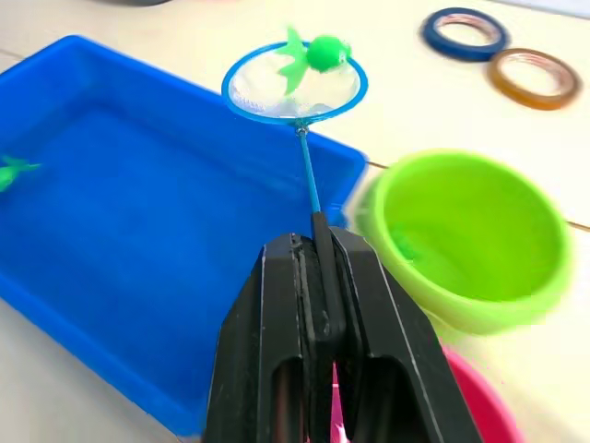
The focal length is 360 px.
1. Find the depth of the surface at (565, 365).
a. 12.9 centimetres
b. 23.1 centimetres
b.
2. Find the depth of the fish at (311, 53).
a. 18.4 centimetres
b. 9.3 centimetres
a.
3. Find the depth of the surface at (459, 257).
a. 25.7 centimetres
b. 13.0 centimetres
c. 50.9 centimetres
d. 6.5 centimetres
a.
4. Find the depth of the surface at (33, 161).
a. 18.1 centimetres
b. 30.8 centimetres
b.
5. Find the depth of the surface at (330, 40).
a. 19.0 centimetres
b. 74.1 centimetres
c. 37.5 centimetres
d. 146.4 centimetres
a.
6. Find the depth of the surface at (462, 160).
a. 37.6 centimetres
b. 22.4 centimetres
b.
